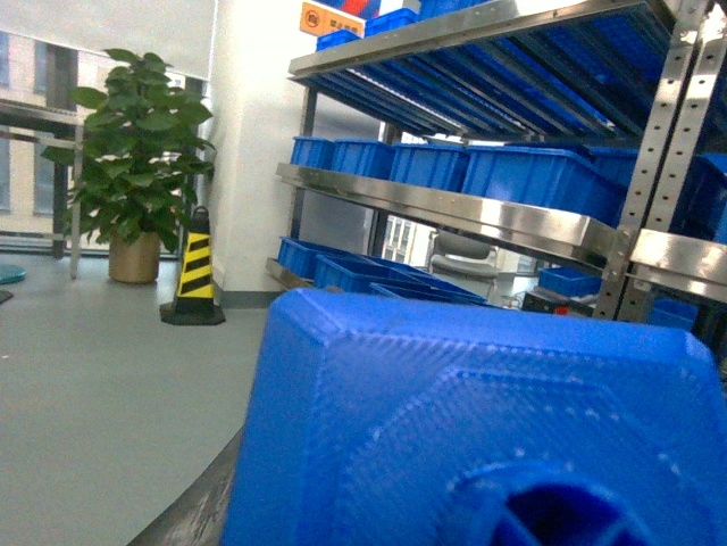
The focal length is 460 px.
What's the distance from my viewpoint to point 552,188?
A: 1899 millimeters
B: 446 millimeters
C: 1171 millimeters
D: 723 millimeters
C
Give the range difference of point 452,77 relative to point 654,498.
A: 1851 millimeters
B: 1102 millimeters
A
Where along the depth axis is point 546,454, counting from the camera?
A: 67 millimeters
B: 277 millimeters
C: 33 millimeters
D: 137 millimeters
A
